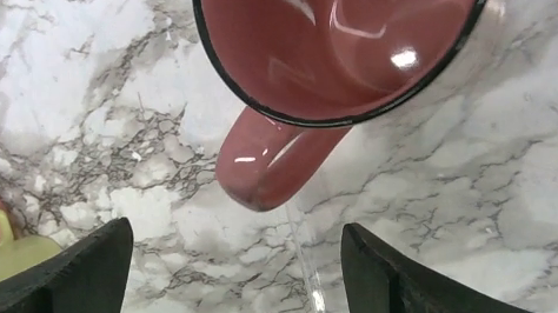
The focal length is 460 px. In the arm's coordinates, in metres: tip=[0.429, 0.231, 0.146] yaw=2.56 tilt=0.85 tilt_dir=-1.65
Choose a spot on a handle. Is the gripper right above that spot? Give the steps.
Handle: pixel (267, 159)
Where the gripper would land: (283, 212)
Offset right in the picture ≈ 0.007 m (measured in the arm's xy plane; from this camera angle, the point appears left of the landing spot)
Offset up in the picture ≈ 0.024 m
Picture right, in the arm's axes = (cos(yaw), sin(yaw)) = (cos(2.56), sin(2.56)) = (-0.836, 0.549)
Picture up, in the arm's axes = (-sin(yaw), cos(yaw)) = (-0.549, -0.836)
Move = offset right · picture right + offset up · picture up = 0.007 · (-0.836, 0.549) + 0.024 · (-0.549, -0.836) = (-0.019, -0.016) m
Target = tip + move = (0.429, 0.231) + (-0.019, -0.016) = (0.410, 0.215) m
Length of the move = √((-0.019)² + (-0.016)²) = 0.025 m
Lined up (within 0.02 m)? 0.025 ≥ 0.02, so no
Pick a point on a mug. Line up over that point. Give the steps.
Mug: pixel (338, 0)
Where the gripper would land: (283, 212)
Offset right in the picture ≈ -0.002 m
Offset up in the picture ≈ 0.092 m
Picture right, in the arm's axes = (cos(yaw), sin(yaw)) = (cos(2.56), sin(2.56)) = (-0.836, 0.549)
Picture up, in the arm's axes = (-sin(yaw), cos(yaw)) = (-0.549, -0.836)
Move = offset right · picture right + offset up · picture up = -0.002 · (-0.836, 0.549) + 0.092 · (-0.549, -0.836) = (-0.049, -0.078) m
Target = tip + move = (0.429, 0.231) + (-0.049, -0.078) = (0.380, 0.153) m
Length of the move = √((-0.049)² + (-0.078)²) = 0.092 m
Lined up before moving (within 0.02 m)? 0.092 ≥ 0.02, so no
